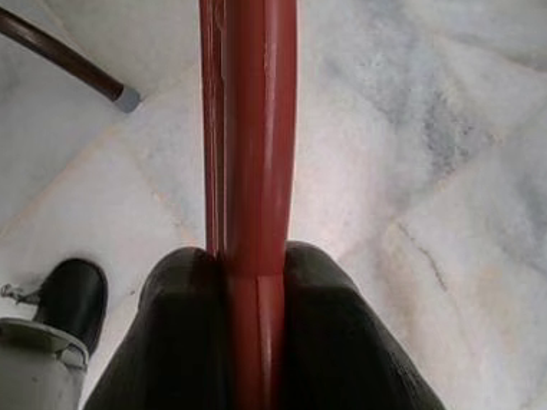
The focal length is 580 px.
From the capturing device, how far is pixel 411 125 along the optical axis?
680 millimetres

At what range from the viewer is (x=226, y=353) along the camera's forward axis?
0.065m

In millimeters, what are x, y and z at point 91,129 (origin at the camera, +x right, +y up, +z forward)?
(-193, 80, 600)

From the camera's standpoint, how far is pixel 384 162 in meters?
0.673

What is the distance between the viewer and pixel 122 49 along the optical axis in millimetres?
608

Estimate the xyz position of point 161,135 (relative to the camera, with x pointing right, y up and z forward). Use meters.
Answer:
(-0.121, 0.074, 0.616)

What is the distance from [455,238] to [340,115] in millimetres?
195

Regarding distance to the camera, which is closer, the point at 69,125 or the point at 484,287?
the point at 69,125

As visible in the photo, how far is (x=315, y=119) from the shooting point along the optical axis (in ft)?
2.150

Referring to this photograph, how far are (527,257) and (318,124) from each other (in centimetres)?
29.5

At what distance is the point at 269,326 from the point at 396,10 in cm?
66.4

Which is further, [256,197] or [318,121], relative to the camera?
[318,121]

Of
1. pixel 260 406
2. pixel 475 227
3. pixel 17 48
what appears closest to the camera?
pixel 260 406

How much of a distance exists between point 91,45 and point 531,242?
1.798 ft

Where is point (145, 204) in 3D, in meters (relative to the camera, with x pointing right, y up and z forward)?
(-0.138, 0.001, 0.612)

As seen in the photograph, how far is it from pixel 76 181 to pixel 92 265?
0.301 feet

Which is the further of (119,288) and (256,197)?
(119,288)

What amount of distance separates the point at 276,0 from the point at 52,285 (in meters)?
0.568

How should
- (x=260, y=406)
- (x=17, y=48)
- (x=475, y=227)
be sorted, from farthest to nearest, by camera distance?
(x=475, y=227) → (x=17, y=48) → (x=260, y=406)

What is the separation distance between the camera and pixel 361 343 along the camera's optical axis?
6.6cm

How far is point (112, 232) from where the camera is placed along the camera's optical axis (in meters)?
0.605

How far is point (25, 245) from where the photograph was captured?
58.6 cm

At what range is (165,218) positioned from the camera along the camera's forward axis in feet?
2.024
